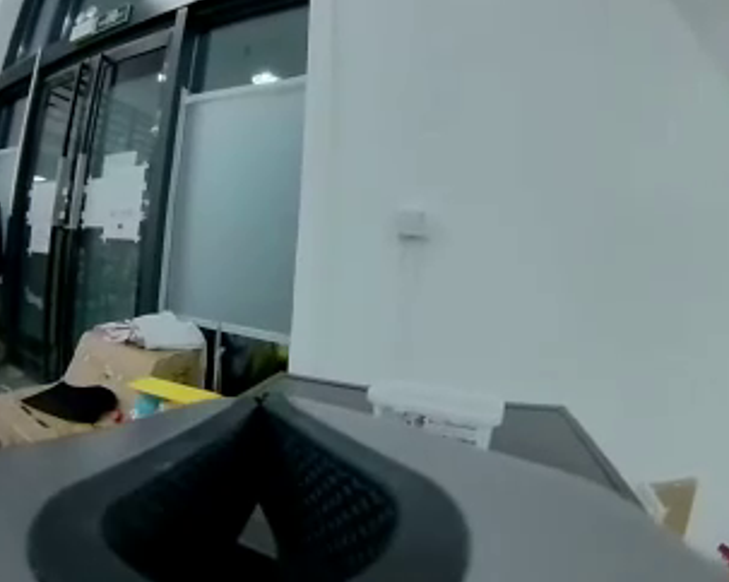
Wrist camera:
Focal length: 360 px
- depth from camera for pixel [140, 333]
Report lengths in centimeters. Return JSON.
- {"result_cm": 134.8}
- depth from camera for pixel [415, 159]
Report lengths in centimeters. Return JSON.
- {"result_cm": 113.6}
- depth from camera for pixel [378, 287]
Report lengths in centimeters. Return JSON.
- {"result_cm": 118.8}
